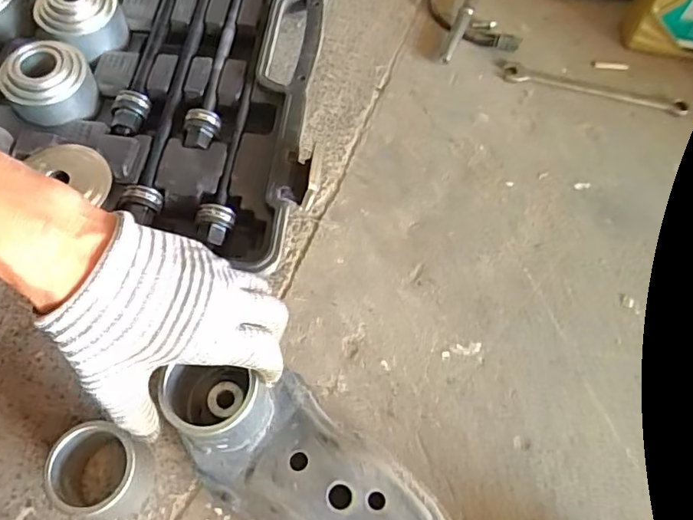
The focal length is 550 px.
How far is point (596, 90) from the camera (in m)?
0.583
